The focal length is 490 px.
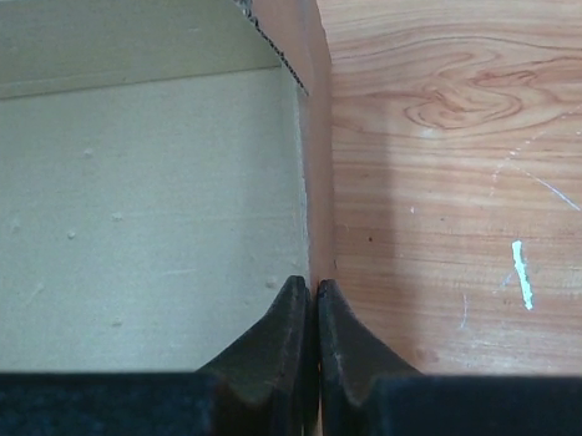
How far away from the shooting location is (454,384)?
33mm

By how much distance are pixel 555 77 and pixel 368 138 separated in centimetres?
7.8

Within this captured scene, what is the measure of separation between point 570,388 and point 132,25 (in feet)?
0.619

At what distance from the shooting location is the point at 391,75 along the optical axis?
206 mm

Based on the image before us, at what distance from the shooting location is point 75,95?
0.754 feet

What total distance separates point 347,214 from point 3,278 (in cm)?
16.0

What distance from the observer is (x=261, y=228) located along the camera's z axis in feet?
0.655

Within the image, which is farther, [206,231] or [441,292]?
[206,231]

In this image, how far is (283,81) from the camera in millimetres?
207

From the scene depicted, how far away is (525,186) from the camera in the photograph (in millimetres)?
184

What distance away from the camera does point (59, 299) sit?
0.218 meters

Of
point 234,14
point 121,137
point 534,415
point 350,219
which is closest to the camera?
point 534,415

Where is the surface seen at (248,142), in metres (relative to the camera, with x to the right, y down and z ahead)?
(-0.018, -0.032, 0.206)

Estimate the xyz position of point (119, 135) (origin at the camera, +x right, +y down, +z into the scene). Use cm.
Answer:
(-7.7, -3.7, 22.2)

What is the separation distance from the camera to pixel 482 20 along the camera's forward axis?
20.0 cm

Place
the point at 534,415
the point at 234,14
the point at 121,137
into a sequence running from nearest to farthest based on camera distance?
the point at 534,415
the point at 234,14
the point at 121,137

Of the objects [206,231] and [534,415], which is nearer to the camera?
[534,415]

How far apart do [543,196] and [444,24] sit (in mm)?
84

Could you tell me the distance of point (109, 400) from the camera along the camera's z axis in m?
0.033

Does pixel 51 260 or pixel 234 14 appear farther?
pixel 51 260

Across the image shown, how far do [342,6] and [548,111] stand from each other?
0.100m

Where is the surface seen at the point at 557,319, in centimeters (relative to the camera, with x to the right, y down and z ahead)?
(9.8, 3.7, 17.2)

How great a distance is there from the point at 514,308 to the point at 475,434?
0.537ft
